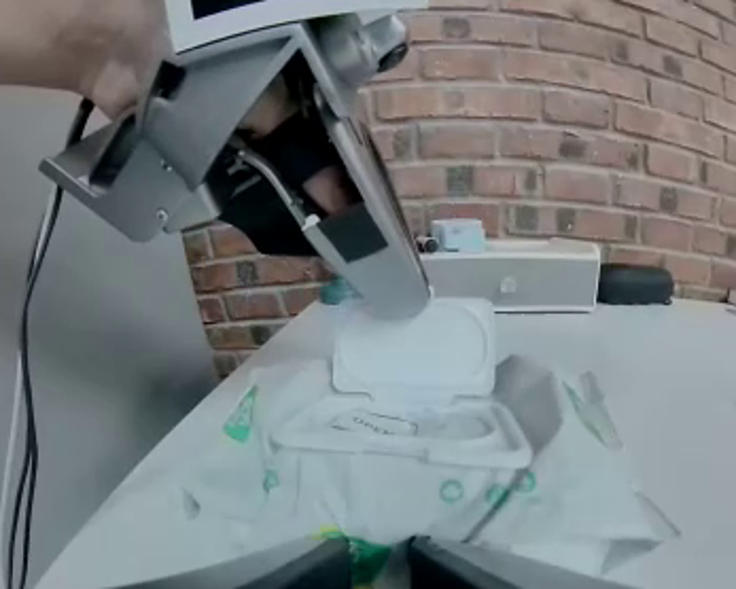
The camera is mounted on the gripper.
<question>Which is at a greater distance from the camera, the lid at (412, 348) or the pack at (594, 482)?</question>
<answer>Measured from the camera, the farther of the lid at (412, 348) and the pack at (594, 482) is the lid.</answer>
<question>Would you say the point at (391, 210) lies more than 300 millimeters from where the camera is?</question>
<answer>no</answer>
<question>Compare the depth of the point at (461, 433) and the point at (548, 136); which is closer to the camera?</question>
<answer>Between the point at (461, 433) and the point at (548, 136), the one more in the foreground is the point at (461, 433).</answer>
<question>Tell me the distance between the camera and the point at (348, 229). Roughly is fine.</question>
<answer>The range from the camera to the point at (348, 229) is 120 millimeters.</answer>
<question>Checking: how far is the lid at (412, 348) from the pack at (594, 482)? Roughly is fine.</question>
<answer>The distance from the lid at (412, 348) to the pack at (594, 482) is 100 millimeters.</answer>
<question>How far is the point at (143, 543) from me, looking through this camera? Roughly is fine.</question>
<answer>The range from the camera to the point at (143, 543) is 102 millimeters.</answer>
<question>For this photo, is the point at (372, 511) or the point at (166, 329) closer to the camera?</question>
<answer>Between the point at (372, 511) and the point at (166, 329), the one that comes first in depth is the point at (372, 511).</answer>
